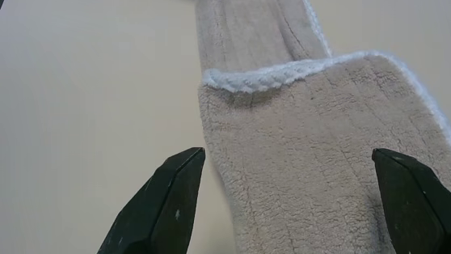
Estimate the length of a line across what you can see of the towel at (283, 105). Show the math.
Real span ≈ 13.1 cm
Endpoints: (203, 129), (408, 69)
Apparent span = √((408 − 203)² + (129 − 69)²) = 214 px
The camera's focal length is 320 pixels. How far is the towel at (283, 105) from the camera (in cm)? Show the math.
Distance from the camera = focal length × real span ÷ apparent span = 320 × 13.1 ÷ 214 = 19.6 cm
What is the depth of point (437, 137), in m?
0.172
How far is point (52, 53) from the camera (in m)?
0.211
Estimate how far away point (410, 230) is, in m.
0.090
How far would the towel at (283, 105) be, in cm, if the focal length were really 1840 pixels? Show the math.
Distance from the camera = focal length × real span ÷ apparent span = 1840 × 13.1 ÷ 214 = 112.6 cm
